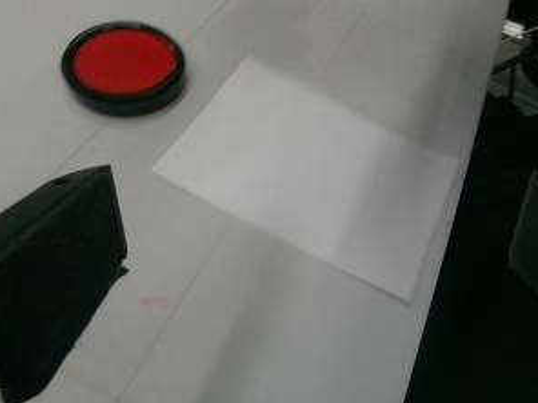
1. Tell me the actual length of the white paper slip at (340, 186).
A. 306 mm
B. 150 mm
B
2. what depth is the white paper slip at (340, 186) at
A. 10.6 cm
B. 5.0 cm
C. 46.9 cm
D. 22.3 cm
D
